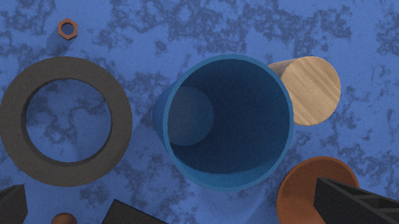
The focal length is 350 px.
<question>What does the arm have to do, in the gripper's frame, to bring its fingertips to the bowl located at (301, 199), in mm? Return JSON. Positive means left and down and forward.</question>
<answer>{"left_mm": -152, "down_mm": 119, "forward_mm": 218}</answer>
<question>What does the arm have to do, in the gripper's frame, to bring its fingertips to the nut, in mm? Return JSON. Use signs: + is left and down and forward.</question>
<answer>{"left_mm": 80, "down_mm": -54, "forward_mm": 215}</answer>
